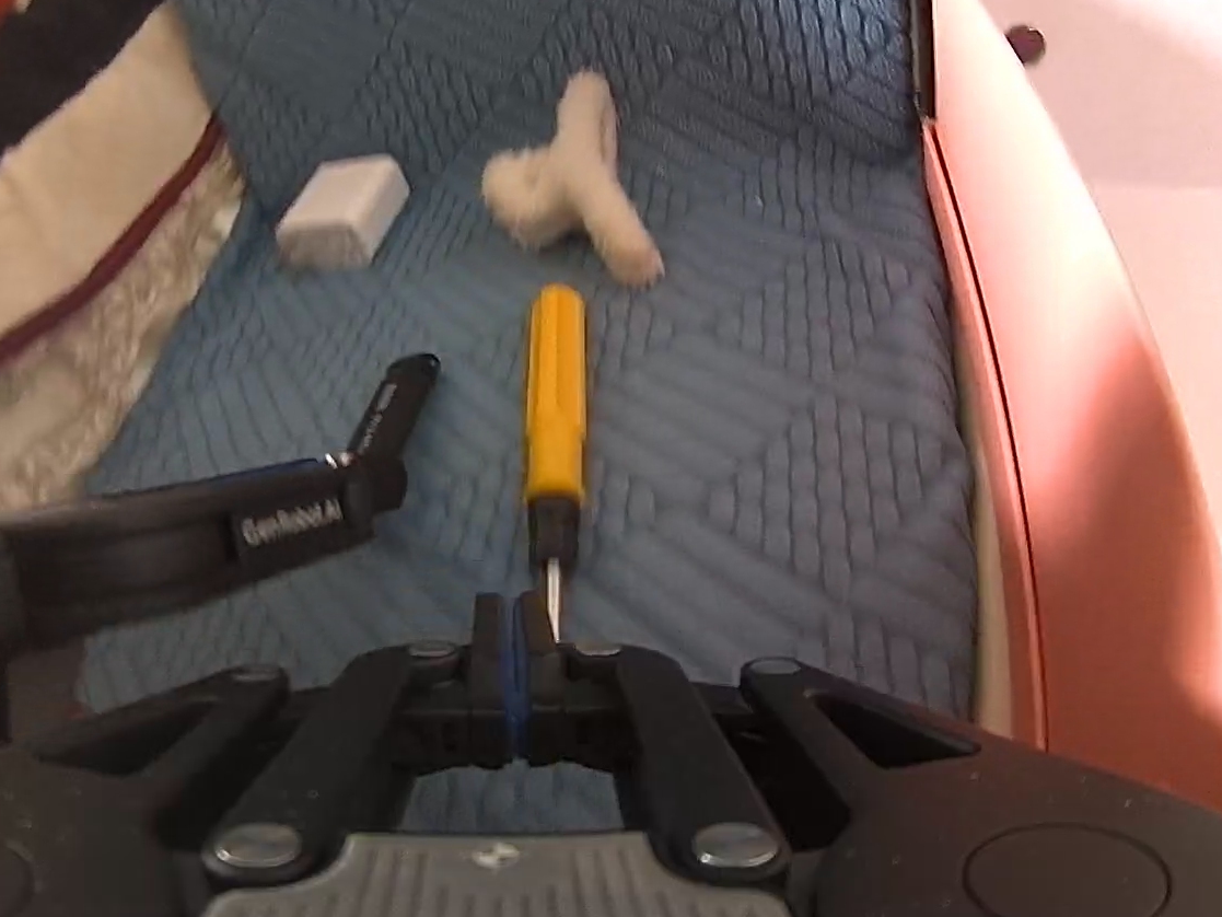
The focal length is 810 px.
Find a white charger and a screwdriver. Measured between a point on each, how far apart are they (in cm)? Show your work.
White charger: pixel (337, 221), depth ≈ 37.1 cm
Screwdriver: pixel (550, 542), depth ≈ 23.2 cm
Difference across the image ≈ 15.8 cm
Depth difference = 37.1 − 23.2 = 13.9 cm
Distance = √(difference across the image² + depth difference²) = √(15.8² + 13.9²) = 21.0 cm
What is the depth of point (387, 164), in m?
0.393
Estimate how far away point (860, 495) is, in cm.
22.9
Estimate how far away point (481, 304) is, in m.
0.341
